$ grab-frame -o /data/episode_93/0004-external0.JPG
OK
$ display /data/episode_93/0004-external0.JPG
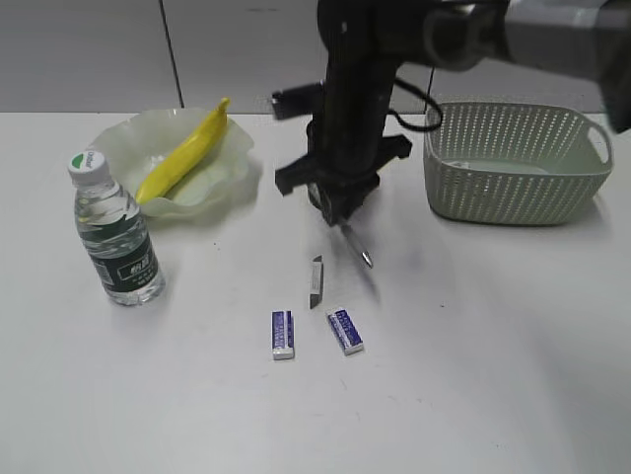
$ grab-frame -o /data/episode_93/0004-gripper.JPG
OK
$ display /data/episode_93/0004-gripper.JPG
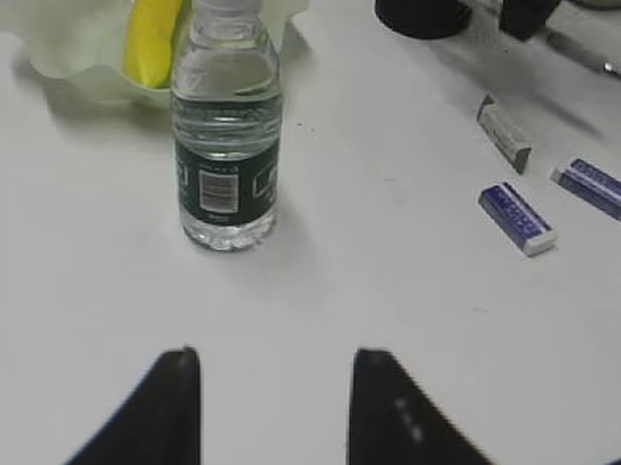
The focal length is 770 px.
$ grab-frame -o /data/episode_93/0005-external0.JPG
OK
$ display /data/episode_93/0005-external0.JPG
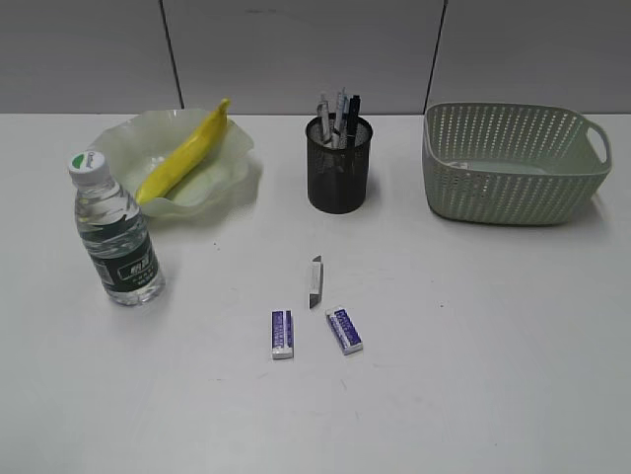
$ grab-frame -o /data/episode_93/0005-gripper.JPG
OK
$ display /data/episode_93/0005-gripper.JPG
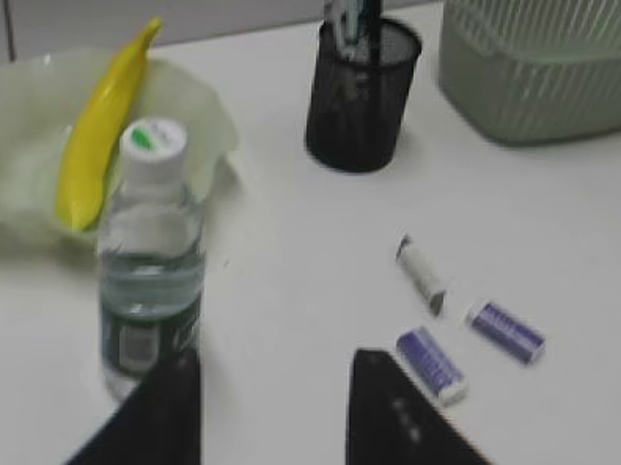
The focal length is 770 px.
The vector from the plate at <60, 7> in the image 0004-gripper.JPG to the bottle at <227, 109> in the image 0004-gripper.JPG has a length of 262 mm.
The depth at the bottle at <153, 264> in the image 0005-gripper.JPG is 390 mm.
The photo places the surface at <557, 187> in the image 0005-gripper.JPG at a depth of 620 mm.
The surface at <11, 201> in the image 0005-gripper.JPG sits 527 mm from the camera.
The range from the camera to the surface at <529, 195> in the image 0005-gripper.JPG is 609 mm.
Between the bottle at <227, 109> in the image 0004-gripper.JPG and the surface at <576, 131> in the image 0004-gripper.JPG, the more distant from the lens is the surface at <576, 131> in the image 0004-gripper.JPG.
